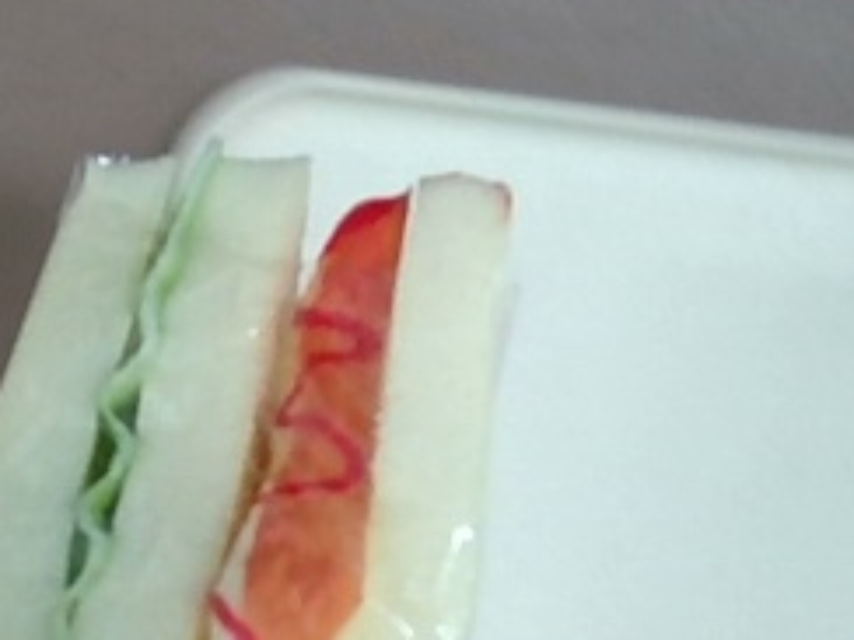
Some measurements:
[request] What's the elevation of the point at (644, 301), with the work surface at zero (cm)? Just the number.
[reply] 0.0
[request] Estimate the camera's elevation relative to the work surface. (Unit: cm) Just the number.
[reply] 36.1
